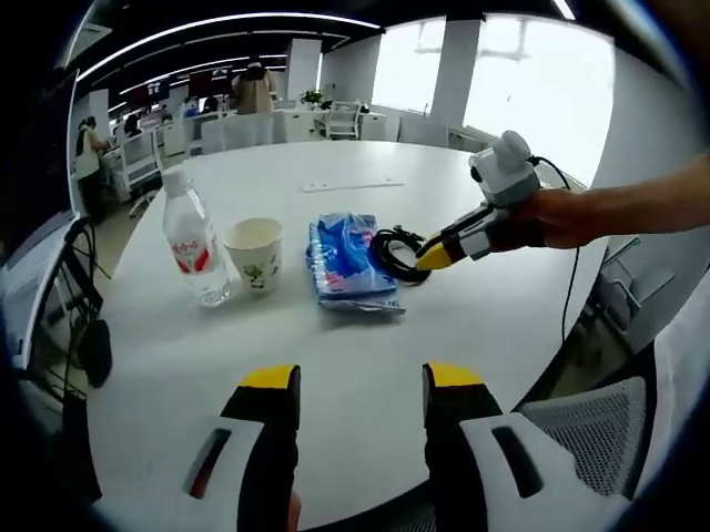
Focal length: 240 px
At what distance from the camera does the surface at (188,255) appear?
Approx. 194 millimetres

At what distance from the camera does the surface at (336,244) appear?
Approx. 327 millimetres

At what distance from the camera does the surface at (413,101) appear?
Approx. 3103 millimetres

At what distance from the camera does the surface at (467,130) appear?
Approx. 2407 millimetres

